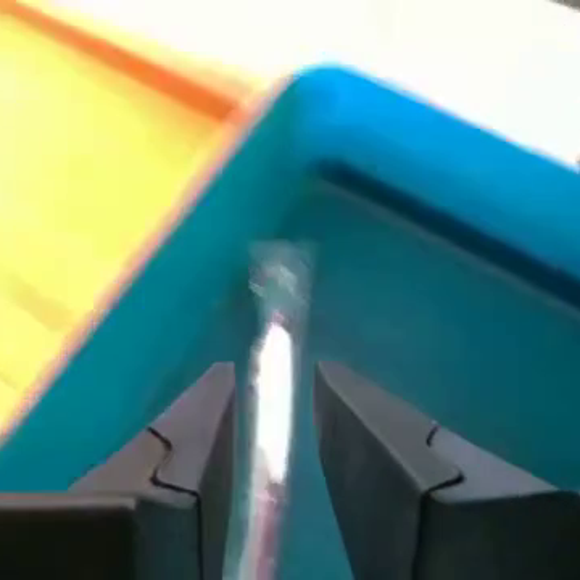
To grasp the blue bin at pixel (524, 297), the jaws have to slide right.
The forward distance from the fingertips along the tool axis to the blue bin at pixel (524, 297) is 11 cm.
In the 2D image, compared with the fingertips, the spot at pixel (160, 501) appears lower.
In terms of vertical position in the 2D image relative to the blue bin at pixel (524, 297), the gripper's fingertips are further down.
